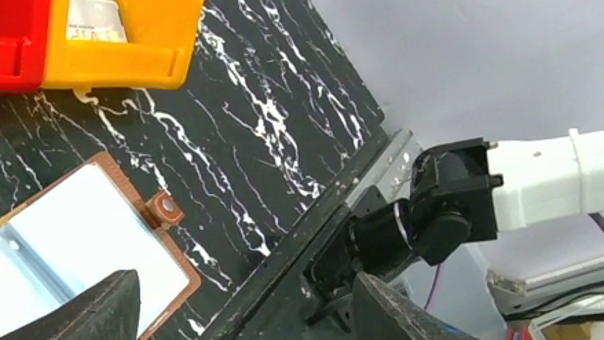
Is the yellow bin at (158, 17) most distant from the left or right edge of the photo? Answer: right
Suppose the planner mirrors the frame horizontally. Which side, right or left, holds the yellow bin at (158, 17)? Answer: right
